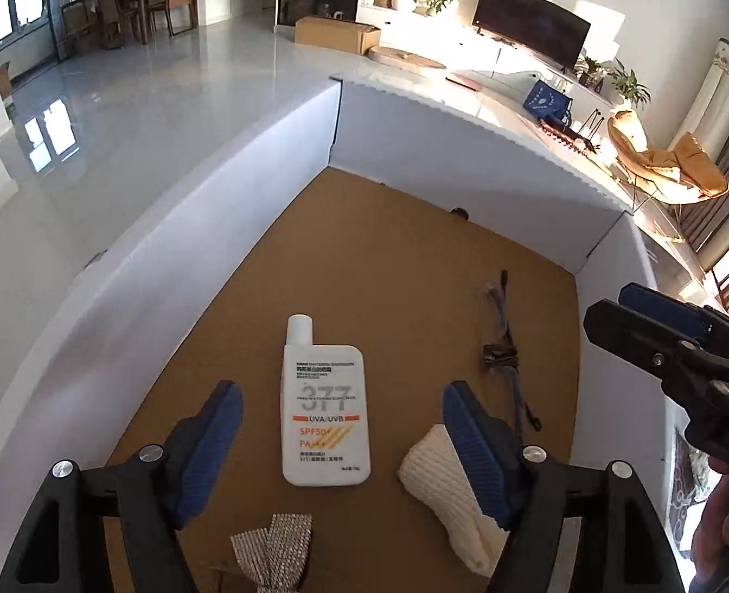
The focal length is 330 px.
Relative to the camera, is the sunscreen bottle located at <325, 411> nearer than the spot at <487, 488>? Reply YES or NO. NO.
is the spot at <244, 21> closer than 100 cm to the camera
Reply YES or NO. NO.
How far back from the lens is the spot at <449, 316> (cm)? 23.4 cm.
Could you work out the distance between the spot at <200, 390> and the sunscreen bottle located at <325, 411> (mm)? 74 mm.
